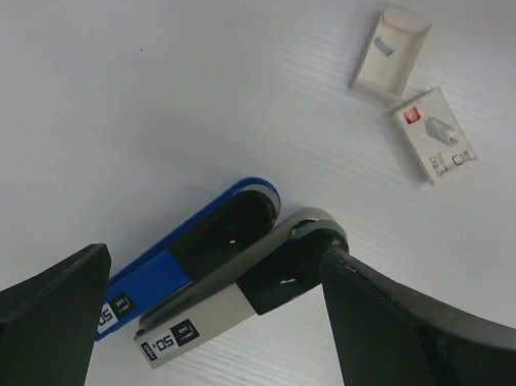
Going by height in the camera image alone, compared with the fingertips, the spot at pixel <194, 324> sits lower.
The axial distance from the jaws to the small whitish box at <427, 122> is 119 millimetres.
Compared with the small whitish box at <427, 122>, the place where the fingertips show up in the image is lower.
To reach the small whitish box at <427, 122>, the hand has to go right.
